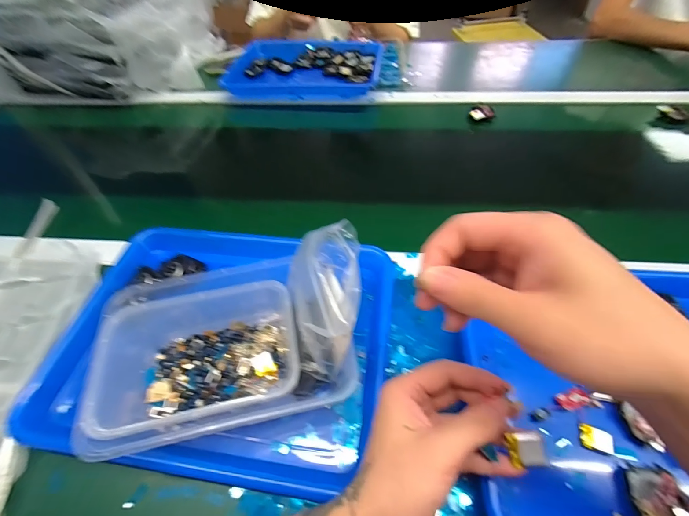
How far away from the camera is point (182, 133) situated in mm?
809

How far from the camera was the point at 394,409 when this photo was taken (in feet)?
0.714

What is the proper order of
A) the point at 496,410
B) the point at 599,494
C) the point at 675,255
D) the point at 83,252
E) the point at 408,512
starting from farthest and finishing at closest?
the point at 675,255, the point at 83,252, the point at 599,494, the point at 496,410, the point at 408,512

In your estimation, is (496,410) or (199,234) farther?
(199,234)

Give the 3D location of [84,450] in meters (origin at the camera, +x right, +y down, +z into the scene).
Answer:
(-0.184, 0.136, 0.228)

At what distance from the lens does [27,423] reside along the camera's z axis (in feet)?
0.954

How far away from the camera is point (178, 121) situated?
756mm

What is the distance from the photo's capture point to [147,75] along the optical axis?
2.265 feet

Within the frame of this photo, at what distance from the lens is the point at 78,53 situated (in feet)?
2.120

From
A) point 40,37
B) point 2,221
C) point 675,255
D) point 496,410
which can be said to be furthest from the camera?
point 675,255

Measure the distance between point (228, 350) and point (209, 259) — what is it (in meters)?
0.185

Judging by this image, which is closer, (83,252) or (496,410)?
(496,410)

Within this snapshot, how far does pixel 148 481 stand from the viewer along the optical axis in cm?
27.4

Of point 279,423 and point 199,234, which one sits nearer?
point 279,423

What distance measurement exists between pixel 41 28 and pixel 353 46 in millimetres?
614

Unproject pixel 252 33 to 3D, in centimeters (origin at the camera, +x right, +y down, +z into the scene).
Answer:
(-25.9, -63.2, 90.4)

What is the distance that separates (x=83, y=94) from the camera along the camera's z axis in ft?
2.267

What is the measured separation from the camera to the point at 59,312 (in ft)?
1.152

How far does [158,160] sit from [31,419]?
66.9 centimetres

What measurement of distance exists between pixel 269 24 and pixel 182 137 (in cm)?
38.3

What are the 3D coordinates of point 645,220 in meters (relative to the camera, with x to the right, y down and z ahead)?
(1.079, -0.135, 1.153)

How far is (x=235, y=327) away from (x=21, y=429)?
0.647 ft

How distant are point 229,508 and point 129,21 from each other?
0.833 meters
